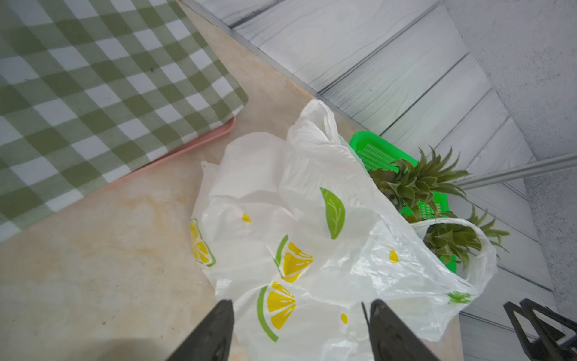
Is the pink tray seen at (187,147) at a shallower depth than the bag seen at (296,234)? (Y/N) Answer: N
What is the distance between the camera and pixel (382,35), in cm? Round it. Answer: 37 centimeters
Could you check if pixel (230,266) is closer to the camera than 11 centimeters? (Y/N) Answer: N
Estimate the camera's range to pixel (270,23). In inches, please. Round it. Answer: 14 inches
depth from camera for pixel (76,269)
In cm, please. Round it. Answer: 21 centimeters
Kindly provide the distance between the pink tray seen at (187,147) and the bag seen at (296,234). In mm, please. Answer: 192 millimeters
